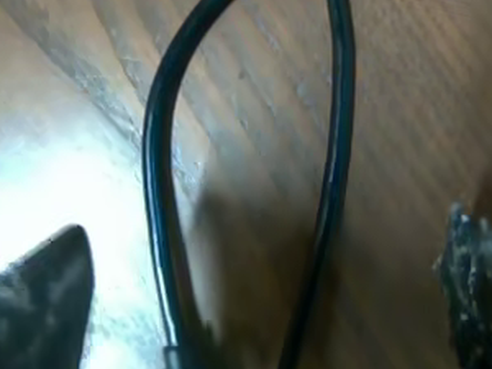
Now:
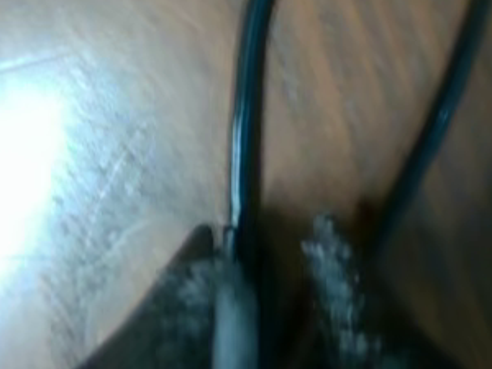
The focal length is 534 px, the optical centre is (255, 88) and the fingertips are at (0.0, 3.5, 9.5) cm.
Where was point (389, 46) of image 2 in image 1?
[278, 152]
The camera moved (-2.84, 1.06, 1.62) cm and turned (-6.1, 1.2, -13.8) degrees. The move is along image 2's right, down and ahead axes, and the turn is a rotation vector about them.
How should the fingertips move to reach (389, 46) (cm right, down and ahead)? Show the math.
In image 1: (278, 152)
Lens distortion: small
With the camera's turn undone = (278, 152) rotated by (6.1, -1.2, 13.8) degrees = (258, 98)
Shift in x = 258 − 389 = -131 px
Pixels from centre = 258 − 255 = 3 px
Depth = (focal length × move right − pixels from centre × move ahead) / shift = (534 × (-2.84) − 3 × 1.62) / (-131) = (-1516.56 − 4.86) / (-131) = -1521.42 / (-131) = 11.6 cm
Right of the camera = (x − centre x) × depth / focal length = (389 − 255) × 11.6 / 534 = 2.9 cm
Down from the camera = (y − centre y) × depth / focal length = (46 − 88) × 11.6 / 534 = -0.9 cm
Offset = (right, down, depth) − fingertips = (2.9, -0.9, 11.6) − (0.0, 3.5, 9.5) = (2.9, -4.4, 2.1) cm
Between the fingers? no
